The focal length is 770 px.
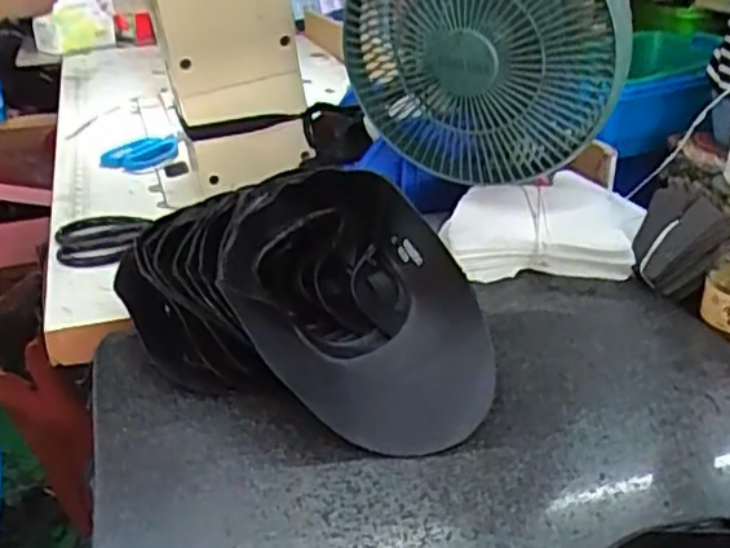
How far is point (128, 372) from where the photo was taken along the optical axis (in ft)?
1.959

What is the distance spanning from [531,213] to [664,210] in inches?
4.68

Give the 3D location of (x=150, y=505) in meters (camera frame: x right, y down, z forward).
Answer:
(-0.130, 0.141, 0.466)

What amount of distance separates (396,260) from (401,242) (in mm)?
15

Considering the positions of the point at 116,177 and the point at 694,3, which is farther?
the point at 694,3

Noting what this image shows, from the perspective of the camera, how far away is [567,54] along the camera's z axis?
63.6 cm

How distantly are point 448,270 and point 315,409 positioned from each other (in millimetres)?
134

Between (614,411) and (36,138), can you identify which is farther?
(36,138)

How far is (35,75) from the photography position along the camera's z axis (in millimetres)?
2640

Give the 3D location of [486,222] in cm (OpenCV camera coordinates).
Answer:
(11.1, -4.7, 71.2)

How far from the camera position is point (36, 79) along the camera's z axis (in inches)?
103.24

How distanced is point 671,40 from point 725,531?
207.0cm

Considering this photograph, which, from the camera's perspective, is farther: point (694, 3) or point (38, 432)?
point (694, 3)

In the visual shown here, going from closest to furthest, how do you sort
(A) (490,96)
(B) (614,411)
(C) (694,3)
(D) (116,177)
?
(B) (614,411)
(A) (490,96)
(D) (116,177)
(C) (694,3)

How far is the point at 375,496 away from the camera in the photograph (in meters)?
0.461

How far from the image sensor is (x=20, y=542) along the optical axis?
1.513 metres

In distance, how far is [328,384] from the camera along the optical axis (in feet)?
1.752

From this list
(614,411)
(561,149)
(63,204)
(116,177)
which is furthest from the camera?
(116,177)

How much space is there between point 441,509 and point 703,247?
34.6 centimetres

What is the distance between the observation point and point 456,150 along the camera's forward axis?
750 millimetres

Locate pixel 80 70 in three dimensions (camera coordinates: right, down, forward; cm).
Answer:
(-79.5, -56.9, 214.7)

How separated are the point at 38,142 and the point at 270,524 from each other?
2085 millimetres

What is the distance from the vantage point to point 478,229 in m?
0.706
